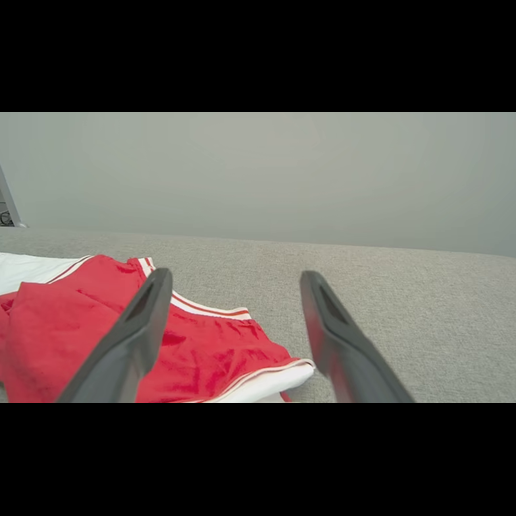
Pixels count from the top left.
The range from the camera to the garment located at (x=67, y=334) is 8.4 inches.
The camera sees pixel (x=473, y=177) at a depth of 23.8 inches.
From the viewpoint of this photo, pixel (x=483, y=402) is 9.7 inches away.
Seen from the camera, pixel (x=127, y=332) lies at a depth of 3.2 inches.
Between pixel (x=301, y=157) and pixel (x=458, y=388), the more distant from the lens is pixel (x=301, y=157).
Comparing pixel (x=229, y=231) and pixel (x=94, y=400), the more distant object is pixel (x=229, y=231).
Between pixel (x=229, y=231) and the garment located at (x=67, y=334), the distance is 20.5 inches.
